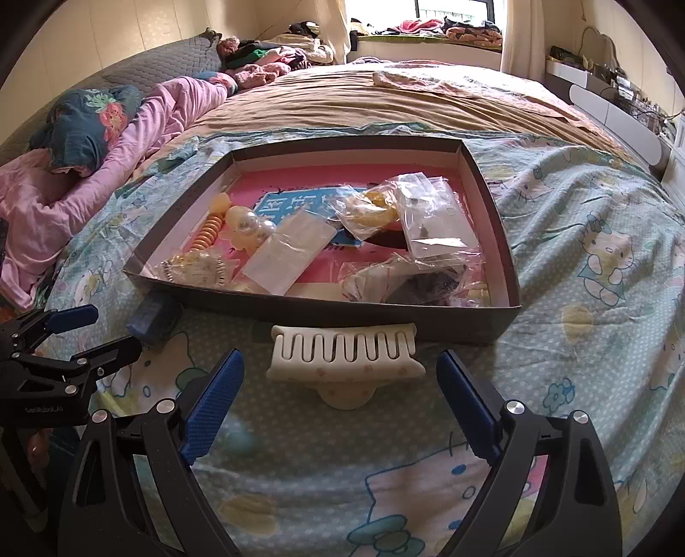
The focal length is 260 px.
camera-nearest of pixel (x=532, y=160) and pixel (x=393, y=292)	pixel (x=393, y=292)
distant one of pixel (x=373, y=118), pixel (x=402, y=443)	pixel (x=373, y=118)
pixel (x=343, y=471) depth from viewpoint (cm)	11
